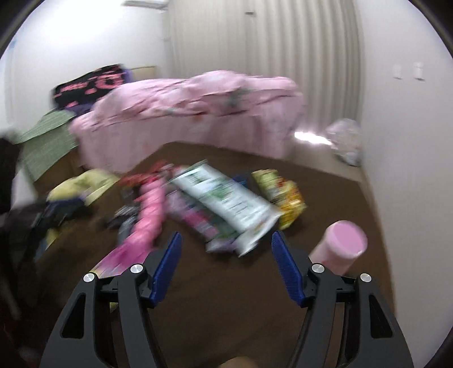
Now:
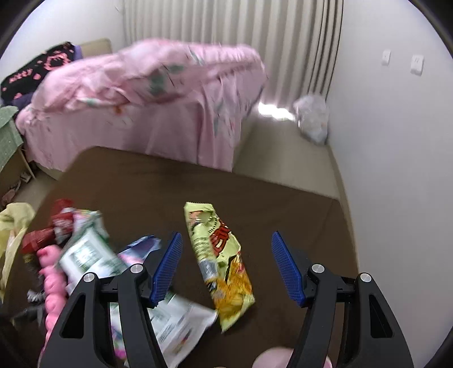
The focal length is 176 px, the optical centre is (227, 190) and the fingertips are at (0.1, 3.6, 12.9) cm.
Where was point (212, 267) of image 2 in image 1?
[278, 191]
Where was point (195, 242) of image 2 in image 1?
[265, 181]
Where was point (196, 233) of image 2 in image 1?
[266, 177]
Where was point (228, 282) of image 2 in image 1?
[288, 197]
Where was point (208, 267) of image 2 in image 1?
[275, 190]
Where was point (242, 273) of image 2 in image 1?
[298, 194]
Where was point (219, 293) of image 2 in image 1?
[283, 201]
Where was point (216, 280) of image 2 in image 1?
[281, 195]
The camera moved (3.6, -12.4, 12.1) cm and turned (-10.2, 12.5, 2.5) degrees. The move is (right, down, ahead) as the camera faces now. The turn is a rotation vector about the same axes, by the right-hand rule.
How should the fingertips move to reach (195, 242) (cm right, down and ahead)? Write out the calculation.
Same point in image 1: (265, 181)
Lens distortion: small
Corrected for the turn = (265, 181) rotated by (10.2, -12.5, -2.5) degrees = (225, 149)
Parallax in y = 149 - 242 = -93 px
Pixels from centre = 149 - 190 = -41 px
Depth = (focal length * move down - pixels from centre * move ahead) / parallax = (176 * (-12.4) - (-41) * 12.1) / (-93) = (-2182.4 - (-496.1)) / (-93) = -1686.3 / (-93) = 18.1 cm
Right of the camera ≈ -3.4 cm
Down from the camera ≈ 5.6 cm
Offset = (right, down, depth) - fingertips = (-3.4, 5.6, 18.1) - (0.1, 3.6, 12.9) = (-3.5, 2.0, 5.2) cm
Would closing now pinch that exact spot? no
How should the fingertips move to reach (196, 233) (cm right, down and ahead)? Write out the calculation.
Same point in image 1: (266, 177)
Lens distortion: small
Corrected for the turn = (266, 177) rotated by (10.2, -12.5, -2.5) degrees = (226, 144)
Parallax in y = 144 - 233 = -89 px
Pixels from centre = 144 - 190 = -46 px
Depth = (focal length * move down - pixels from centre * move ahead) / parallax = (176 * (-12.4) - (-46) * 12.1) / (-89) = (-2182.4 - (-556.6)) / (-89) = -1625.8 / (-89) = 18.3 cm
Right of the camera ≈ -3.3 cm
Down from the camera ≈ 4.6 cm
Offset = (right, down, depth) - fingertips = (-3.3, 4.6, 18.3) - (0.1, 3.6, 12.9) = (-3.4, 1.0, 5.4) cm
Would closing now pinch that exact spot? no
